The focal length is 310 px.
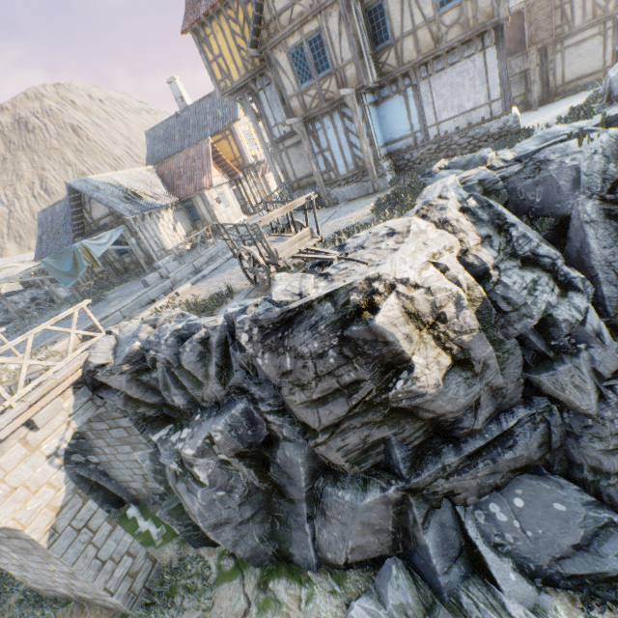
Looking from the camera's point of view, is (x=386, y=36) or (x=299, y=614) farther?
(x=386, y=36)

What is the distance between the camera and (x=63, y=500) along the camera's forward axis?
7.21m

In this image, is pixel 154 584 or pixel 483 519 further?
pixel 154 584

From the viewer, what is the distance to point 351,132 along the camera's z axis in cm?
1359

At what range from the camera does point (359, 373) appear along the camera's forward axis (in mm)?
5883

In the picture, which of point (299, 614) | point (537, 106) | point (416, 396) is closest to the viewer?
point (416, 396)

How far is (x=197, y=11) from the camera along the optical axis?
14906mm

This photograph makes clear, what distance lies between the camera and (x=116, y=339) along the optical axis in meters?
8.41

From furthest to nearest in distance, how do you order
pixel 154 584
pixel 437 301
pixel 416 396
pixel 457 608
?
pixel 154 584 > pixel 457 608 > pixel 416 396 > pixel 437 301

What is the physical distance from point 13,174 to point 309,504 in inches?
4052

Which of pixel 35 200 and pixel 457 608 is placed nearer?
pixel 457 608

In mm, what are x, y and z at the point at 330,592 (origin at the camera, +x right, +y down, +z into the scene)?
(527, 6879, 7500)

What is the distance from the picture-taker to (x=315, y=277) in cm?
627

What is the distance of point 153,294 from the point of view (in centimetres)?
1395

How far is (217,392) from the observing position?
6.99 meters

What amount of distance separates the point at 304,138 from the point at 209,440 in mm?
13093

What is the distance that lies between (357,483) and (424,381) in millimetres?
2906

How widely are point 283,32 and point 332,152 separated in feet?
15.9

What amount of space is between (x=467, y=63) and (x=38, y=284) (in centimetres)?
3357

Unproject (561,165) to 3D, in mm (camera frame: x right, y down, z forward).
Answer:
(6298, -3577, 7707)

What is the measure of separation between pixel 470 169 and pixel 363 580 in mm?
11841

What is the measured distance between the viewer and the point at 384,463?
683 cm

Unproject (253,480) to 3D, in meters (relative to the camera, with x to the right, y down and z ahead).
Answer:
(-1.34, 4.13, 7.44)
